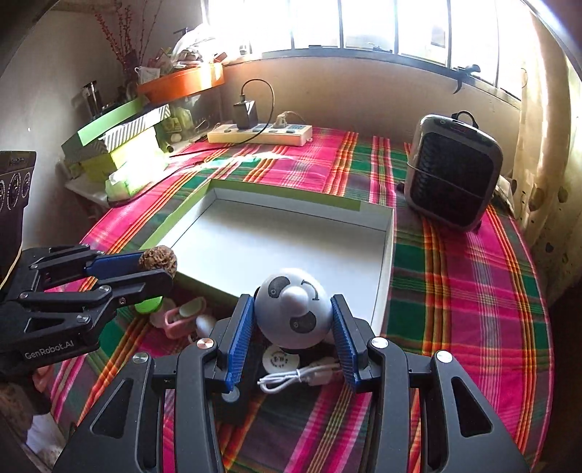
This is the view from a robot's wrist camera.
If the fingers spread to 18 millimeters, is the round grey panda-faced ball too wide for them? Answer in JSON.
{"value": true}
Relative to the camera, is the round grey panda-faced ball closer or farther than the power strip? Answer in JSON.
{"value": "closer"}
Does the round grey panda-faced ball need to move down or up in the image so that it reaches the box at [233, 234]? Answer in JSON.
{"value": "up"}
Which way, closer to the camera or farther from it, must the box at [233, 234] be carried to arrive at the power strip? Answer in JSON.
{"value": "farther"}
